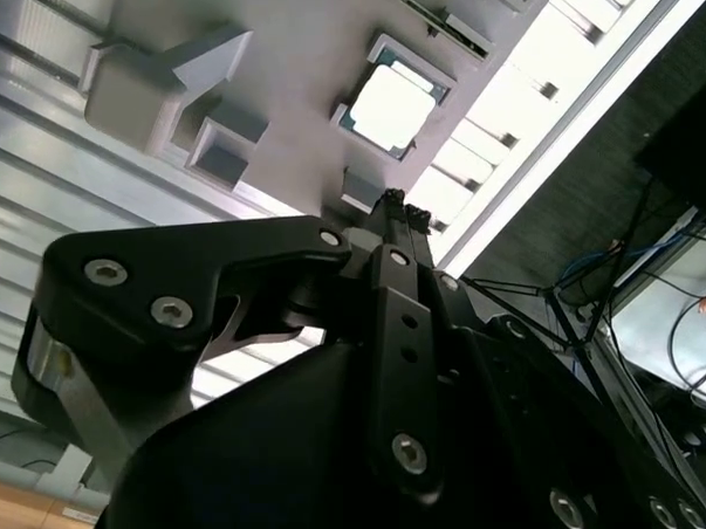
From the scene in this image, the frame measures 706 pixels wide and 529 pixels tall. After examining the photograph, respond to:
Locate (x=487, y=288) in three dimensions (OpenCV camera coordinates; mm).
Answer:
(378, 67, 1301)

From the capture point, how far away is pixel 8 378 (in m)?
0.463

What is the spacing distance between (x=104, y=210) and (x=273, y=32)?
19.0cm

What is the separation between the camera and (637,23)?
0.275 meters

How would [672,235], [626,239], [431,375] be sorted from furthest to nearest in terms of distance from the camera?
[626,239]
[672,235]
[431,375]

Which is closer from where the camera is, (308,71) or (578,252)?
(308,71)

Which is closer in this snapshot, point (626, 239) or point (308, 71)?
point (308, 71)

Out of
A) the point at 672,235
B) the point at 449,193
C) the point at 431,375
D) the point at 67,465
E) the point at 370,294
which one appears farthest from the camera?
the point at 672,235

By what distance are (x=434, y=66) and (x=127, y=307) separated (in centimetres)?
26.2

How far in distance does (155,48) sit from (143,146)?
0.148 meters

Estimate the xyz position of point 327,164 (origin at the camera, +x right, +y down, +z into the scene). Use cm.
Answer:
(-1.8, -7.0, 32.4)

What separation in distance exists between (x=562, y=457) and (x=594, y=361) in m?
1.148

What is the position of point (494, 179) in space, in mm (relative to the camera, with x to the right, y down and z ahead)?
(102, -61, 333)

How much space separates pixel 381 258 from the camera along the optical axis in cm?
11.7

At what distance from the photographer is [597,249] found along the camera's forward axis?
4.402 ft

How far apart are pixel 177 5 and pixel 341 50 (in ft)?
0.330

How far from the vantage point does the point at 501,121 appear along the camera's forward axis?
0.310 meters

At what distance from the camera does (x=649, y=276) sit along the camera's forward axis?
3.968 ft

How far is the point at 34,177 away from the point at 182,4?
0.177 m

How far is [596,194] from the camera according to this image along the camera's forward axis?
124.3 cm

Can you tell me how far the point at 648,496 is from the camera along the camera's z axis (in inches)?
3.20

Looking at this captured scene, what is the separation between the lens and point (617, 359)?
112.6cm

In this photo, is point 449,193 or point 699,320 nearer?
point 449,193
